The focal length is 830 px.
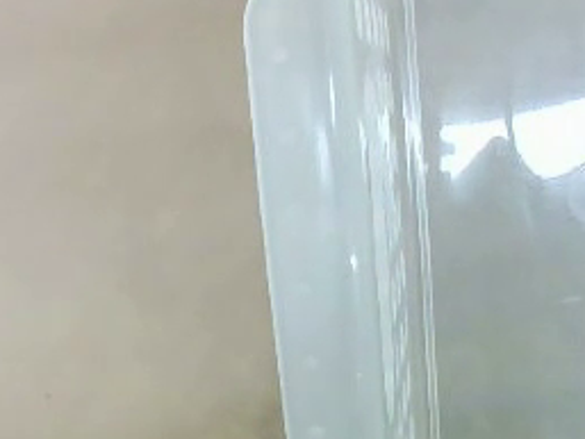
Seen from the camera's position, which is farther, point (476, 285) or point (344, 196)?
point (476, 285)

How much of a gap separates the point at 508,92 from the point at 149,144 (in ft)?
0.255

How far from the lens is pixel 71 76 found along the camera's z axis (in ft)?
0.585

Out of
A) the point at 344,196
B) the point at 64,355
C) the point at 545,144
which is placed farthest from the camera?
the point at 64,355

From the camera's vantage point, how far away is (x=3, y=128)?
18.3 cm

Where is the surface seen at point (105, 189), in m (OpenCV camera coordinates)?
(-0.042, -0.007, 0.182)

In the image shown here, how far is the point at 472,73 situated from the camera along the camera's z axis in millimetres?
166

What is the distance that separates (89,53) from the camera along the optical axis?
0.177 m

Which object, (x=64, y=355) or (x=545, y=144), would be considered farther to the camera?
(x=64, y=355)

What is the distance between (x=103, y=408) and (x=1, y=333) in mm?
31

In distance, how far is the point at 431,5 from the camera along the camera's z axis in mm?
164

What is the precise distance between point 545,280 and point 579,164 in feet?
0.086

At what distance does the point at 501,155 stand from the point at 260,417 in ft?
0.263

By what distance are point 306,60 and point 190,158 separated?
84 millimetres

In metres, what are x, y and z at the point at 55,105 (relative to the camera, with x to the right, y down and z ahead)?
(-0.053, -0.026, 0.180)

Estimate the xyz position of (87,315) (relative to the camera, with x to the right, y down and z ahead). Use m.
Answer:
(-0.048, 0.022, 0.188)

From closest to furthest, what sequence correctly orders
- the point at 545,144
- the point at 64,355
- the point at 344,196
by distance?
the point at 344,196 → the point at 545,144 → the point at 64,355

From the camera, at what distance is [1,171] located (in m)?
0.185

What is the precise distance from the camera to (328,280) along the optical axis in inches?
3.94

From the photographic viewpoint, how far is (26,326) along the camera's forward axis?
19.1 centimetres

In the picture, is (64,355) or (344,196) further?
(64,355)

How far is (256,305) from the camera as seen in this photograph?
0.596 ft
